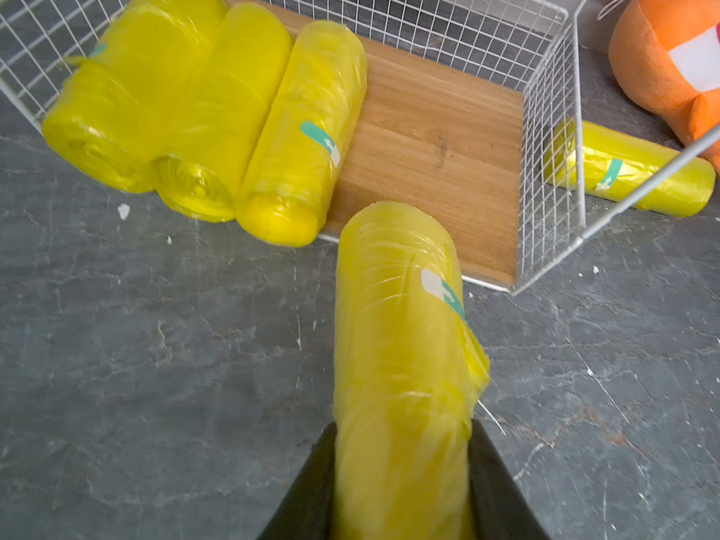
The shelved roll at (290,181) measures 1.8 inches across.
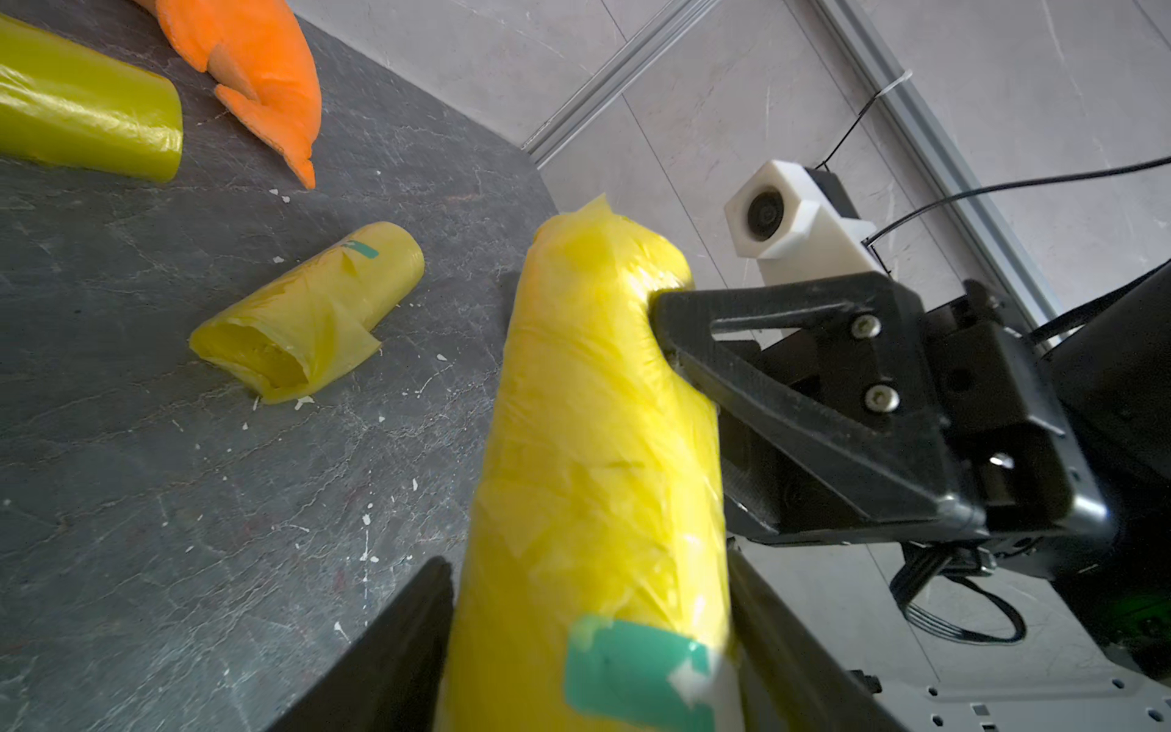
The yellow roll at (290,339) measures 2.4 inches across.
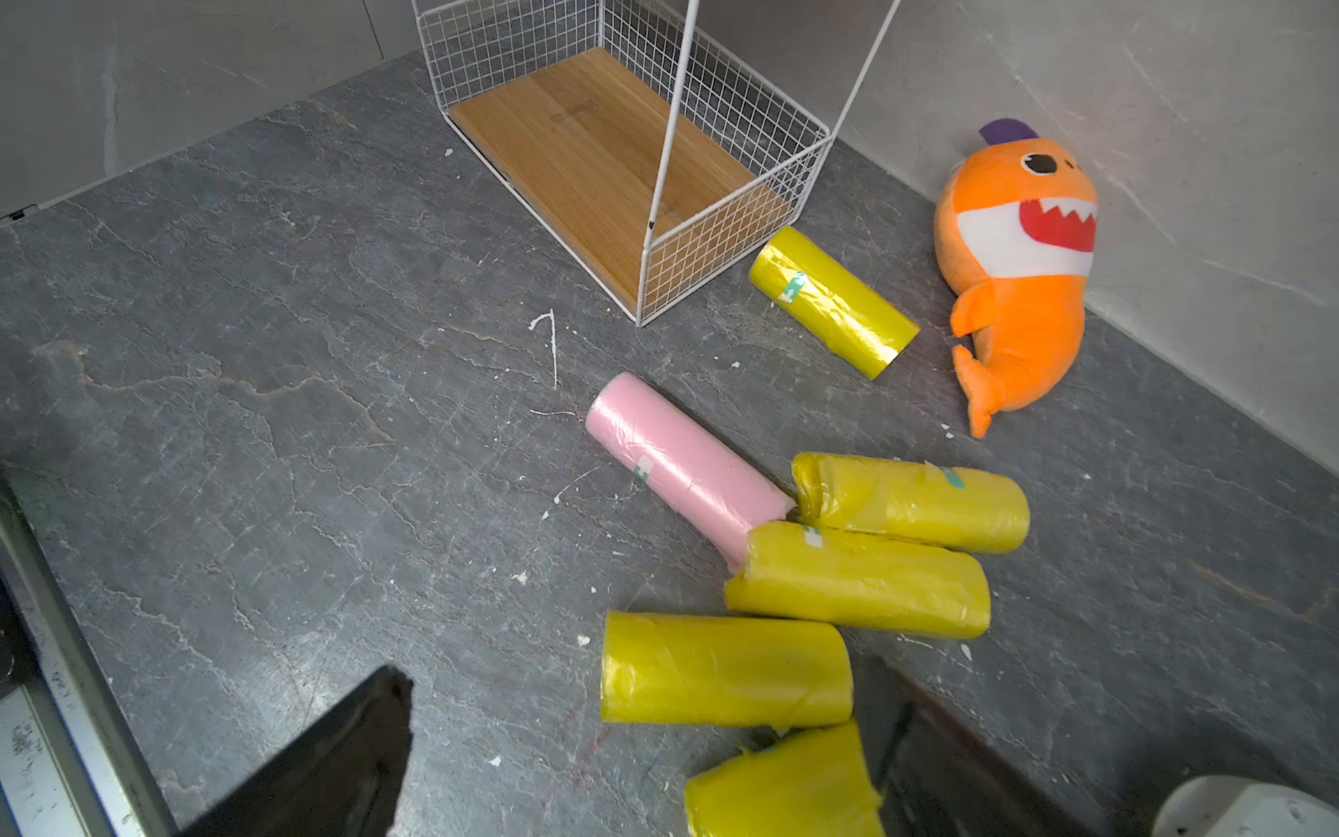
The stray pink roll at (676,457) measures 2.0 inches across.
